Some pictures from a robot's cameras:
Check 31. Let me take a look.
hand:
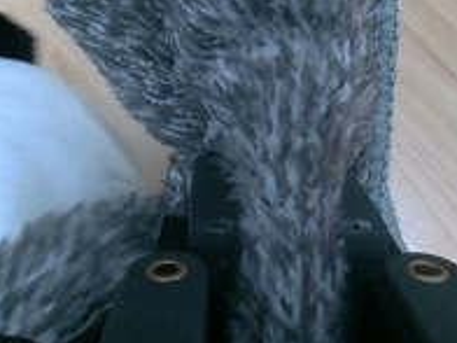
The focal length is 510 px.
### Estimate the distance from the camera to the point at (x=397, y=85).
20.1 centimetres or so.

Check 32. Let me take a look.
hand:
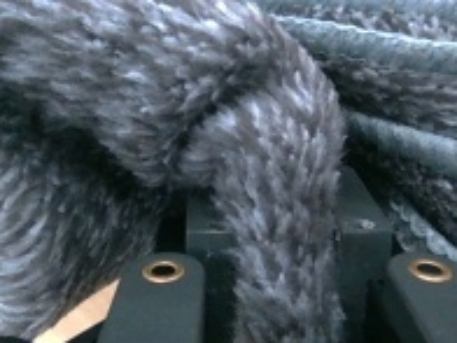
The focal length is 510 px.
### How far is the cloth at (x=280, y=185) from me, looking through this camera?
Around 7.6 centimetres.

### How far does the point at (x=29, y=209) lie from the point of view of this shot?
That's 9.4 centimetres.

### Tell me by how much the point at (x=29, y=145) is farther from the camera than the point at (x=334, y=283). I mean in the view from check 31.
4.6 centimetres farther.

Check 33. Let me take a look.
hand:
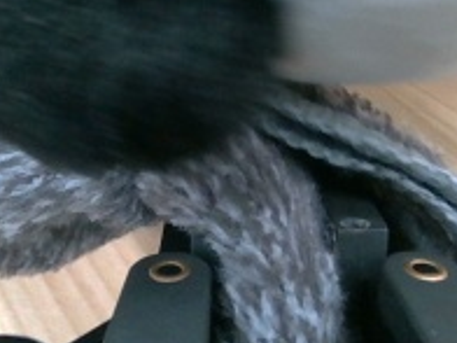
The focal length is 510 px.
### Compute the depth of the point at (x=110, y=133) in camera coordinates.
Depth: 6.8 centimetres.

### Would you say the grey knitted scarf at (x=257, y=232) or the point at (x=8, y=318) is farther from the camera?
The point at (x=8, y=318) lies farther out.

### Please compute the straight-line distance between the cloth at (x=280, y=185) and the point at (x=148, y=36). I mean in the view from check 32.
3.1 centimetres

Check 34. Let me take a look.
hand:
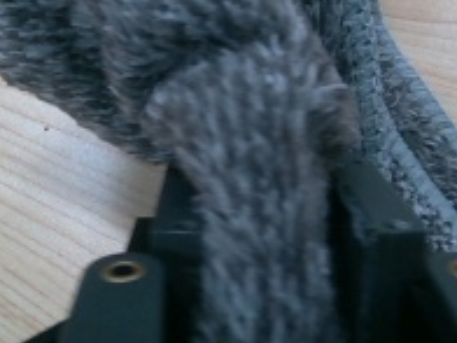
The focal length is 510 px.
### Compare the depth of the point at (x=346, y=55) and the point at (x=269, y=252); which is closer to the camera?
I'd say the point at (x=269, y=252).

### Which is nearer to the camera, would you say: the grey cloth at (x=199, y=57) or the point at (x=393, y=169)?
It looks like the grey cloth at (x=199, y=57) is nearer.

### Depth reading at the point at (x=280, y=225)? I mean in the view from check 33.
Close to 7.4 centimetres.

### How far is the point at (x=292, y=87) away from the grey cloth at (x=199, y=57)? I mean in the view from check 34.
About 1.5 centimetres apart.

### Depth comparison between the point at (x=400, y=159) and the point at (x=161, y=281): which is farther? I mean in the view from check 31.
Farther: the point at (x=400, y=159)

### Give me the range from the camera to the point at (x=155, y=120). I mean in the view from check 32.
Somewhere near 8.2 centimetres.

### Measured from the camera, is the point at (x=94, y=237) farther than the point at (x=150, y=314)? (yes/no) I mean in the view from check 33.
Yes

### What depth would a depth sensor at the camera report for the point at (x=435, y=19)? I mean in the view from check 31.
Maybe 20.7 centimetres.

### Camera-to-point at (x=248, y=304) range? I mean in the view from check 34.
6.9 centimetres, roughly.

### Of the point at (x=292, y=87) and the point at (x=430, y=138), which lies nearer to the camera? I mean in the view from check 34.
The point at (x=292, y=87) is in front.

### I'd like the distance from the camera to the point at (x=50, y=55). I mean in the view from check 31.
It's roughly 21.5 centimetres from the lens.

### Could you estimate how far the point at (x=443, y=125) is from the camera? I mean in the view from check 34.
Maybe 10.9 centimetres.

